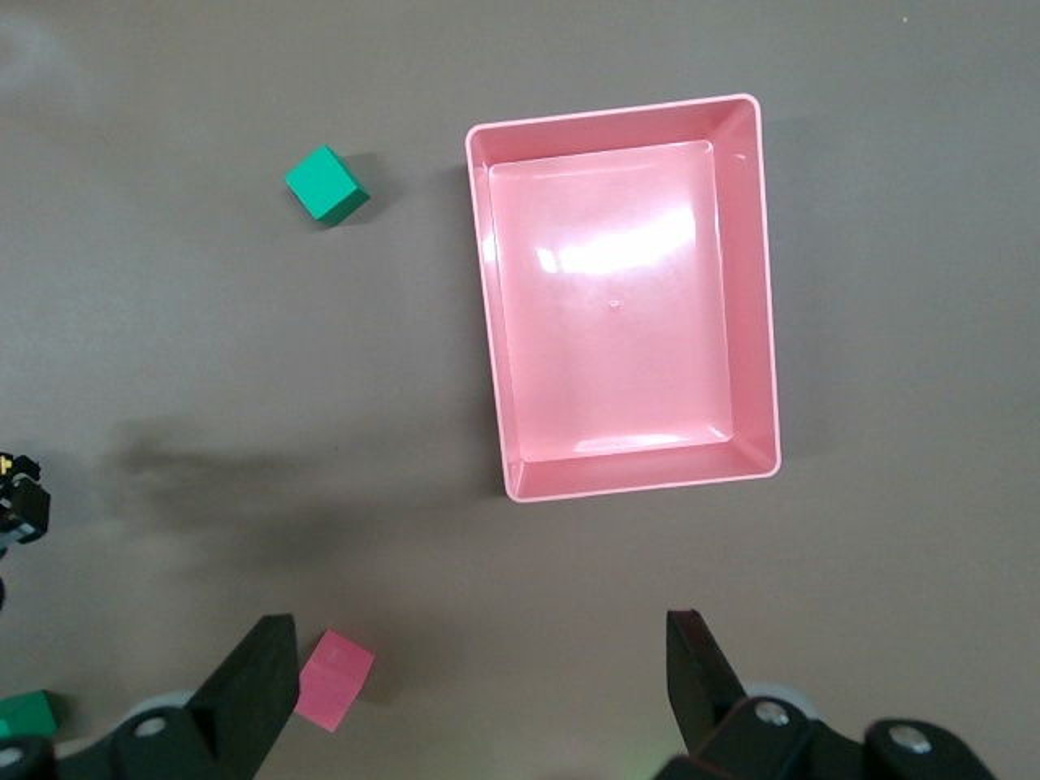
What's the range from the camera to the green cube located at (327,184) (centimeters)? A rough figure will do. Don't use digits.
fifty-seven centimetres

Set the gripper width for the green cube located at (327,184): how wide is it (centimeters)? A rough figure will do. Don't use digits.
five centimetres

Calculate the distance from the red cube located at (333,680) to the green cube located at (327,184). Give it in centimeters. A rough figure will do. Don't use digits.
forty-eight centimetres

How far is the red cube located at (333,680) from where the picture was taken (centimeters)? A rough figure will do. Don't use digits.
sixty-three centimetres

